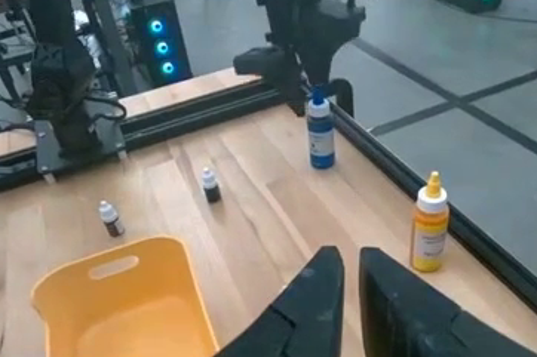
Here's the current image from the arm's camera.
With 12 o'clock as straight ahead, which is closer to the direction of the yellow bottle near column 432, row 211 for a viewer at the camera looking where it looks: 9 o'clock or 3 o'clock?
3 o'clock
If the yellow tray near column 119, row 301 is the target, which direction of camera turn would worsen the aim, left or right?
right
Is 'go right' good advice for getting the gripper to the yellow bottle near column 432, row 211, judging by the camera view?
yes
